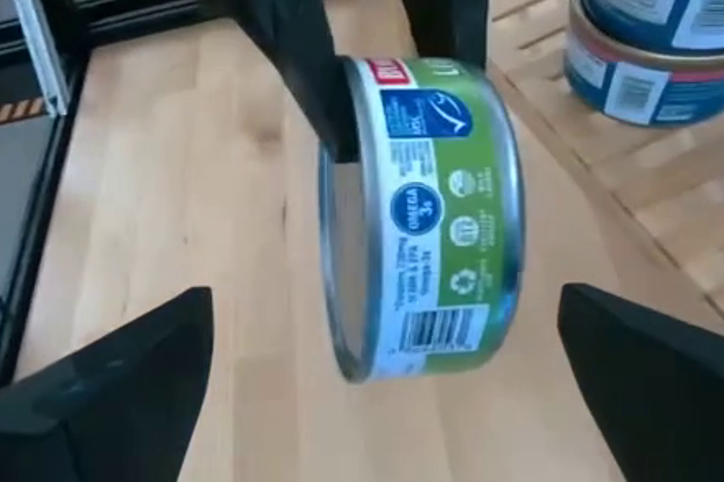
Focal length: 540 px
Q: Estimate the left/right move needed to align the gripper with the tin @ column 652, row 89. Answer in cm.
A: 11.9 cm to the right
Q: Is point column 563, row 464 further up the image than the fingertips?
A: no
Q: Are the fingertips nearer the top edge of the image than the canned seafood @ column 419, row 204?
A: no
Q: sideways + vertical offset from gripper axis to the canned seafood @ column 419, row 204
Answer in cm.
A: 0.7 cm to the right, then 2.2 cm up
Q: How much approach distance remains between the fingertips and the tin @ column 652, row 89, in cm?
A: 12.7 cm
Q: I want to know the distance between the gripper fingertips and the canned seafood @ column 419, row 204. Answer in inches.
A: 1.0 in
